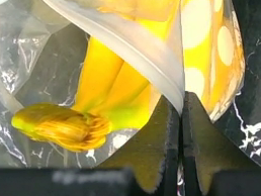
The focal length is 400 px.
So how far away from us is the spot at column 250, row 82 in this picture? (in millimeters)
Approximately 385 mm.
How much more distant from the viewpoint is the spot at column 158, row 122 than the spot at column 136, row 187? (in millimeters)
Approximately 68 mm.
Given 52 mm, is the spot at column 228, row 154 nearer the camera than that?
No.
